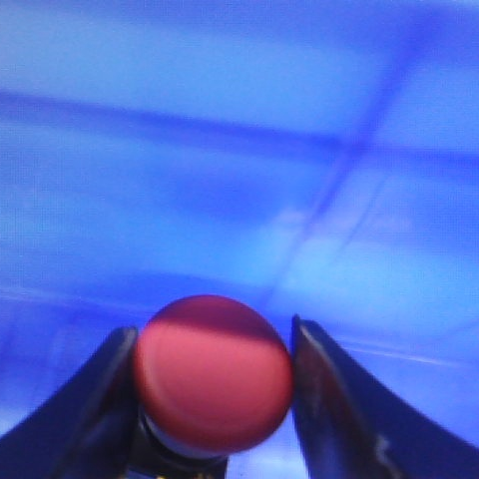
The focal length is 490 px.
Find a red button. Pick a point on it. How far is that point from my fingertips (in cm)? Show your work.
Where the fingertips would meet: at (218, 363), depth ≈ 11.7 cm
Red button: at (214, 371), depth ≈ 9.9 cm
Forward = object depth − fingertip depth = 9.9 − 11.7 = -1.8 cm
Right of the fingertips ≈ -0.1 cm
Down from the fingertips ≈ -0.3 cm
Total distance = √(forward² + right² + down²) = √((-1.8)² + (-0.1)² + (-0.3)²) = 1.8 cm
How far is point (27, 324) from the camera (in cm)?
18.6
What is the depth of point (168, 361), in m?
0.100
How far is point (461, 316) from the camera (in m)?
0.153
